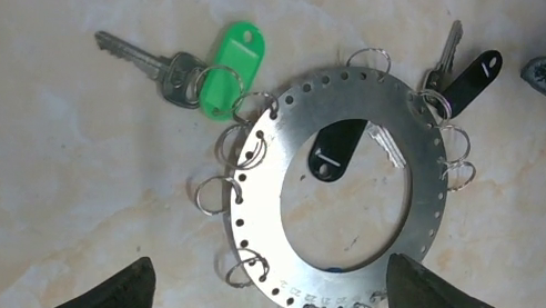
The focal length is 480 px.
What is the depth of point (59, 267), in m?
0.215
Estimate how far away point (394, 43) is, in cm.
26.6
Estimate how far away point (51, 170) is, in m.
0.207
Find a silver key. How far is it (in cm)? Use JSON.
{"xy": [172, 71], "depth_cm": 21.9}
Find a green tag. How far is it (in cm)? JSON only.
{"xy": [240, 55], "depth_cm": 22.9}
